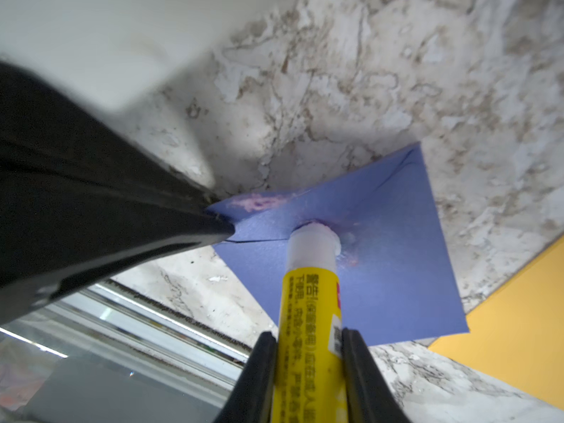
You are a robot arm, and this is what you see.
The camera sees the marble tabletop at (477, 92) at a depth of 77 mm.
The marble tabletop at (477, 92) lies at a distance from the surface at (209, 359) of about 224 mm.
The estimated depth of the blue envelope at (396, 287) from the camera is 123 mm.
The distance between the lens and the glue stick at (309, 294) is 78 mm.
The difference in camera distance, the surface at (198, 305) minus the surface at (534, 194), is 83 mm.
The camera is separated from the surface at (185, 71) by 97 mm.
